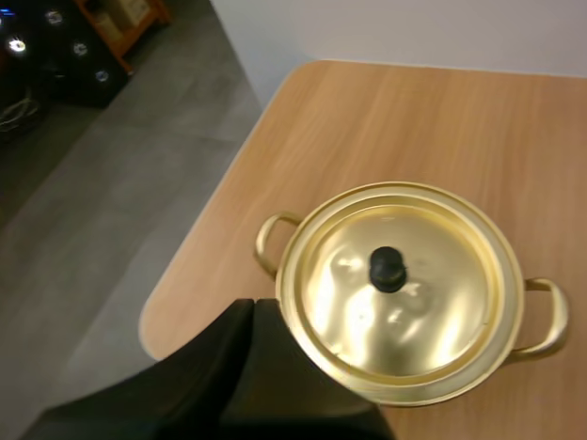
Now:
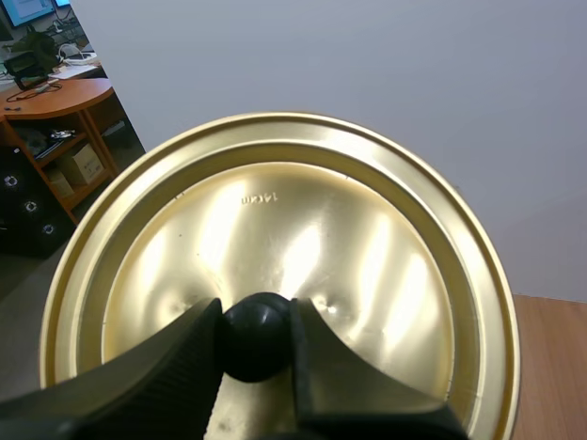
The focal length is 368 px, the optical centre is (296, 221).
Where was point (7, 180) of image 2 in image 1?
[48, 15]
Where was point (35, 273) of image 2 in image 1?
[96, 122]
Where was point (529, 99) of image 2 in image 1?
out of view
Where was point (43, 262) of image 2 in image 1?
[102, 112]
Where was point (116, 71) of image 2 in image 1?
out of view
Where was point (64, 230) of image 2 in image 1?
[117, 78]
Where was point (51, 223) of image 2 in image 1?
[103, 69]
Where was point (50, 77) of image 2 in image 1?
out of view
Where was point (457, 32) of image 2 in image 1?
out of view
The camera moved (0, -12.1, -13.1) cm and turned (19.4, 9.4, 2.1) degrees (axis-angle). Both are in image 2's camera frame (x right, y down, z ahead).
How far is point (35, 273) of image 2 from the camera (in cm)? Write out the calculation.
Match in image 1: (96, 122)
Lens distortion: small
With the camera's turn undone = (96, 122) rotated by (-19.4, -9.4, -2.1) degrees = (16, 255)
Parallax in x = 16 - 35 = -19 px
Pixels from centre = 16 - 296 = -280 px
Depth = (focal length * move right - pixels from centre * move ahead) / parallax = (368 * 0 - (-280) * (-13.1)) / (-19) = (0 - 3668) / (-19) = -3668 / (-19) = 193.1 cm
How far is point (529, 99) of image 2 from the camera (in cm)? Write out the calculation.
Match in image 1: out of view, so can't triangulate
Depth: about 38.3 cm
